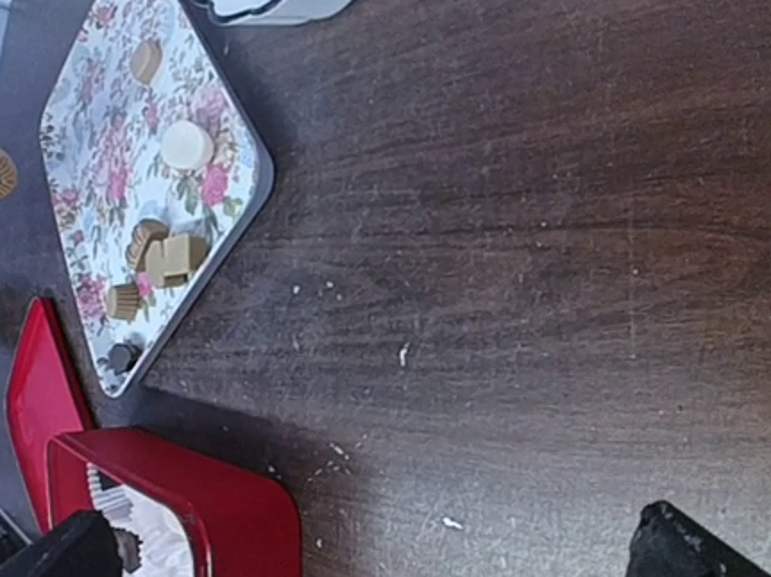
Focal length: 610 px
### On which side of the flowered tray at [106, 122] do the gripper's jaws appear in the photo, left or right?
right

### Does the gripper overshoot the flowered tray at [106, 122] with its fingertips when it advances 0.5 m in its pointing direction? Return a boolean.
true

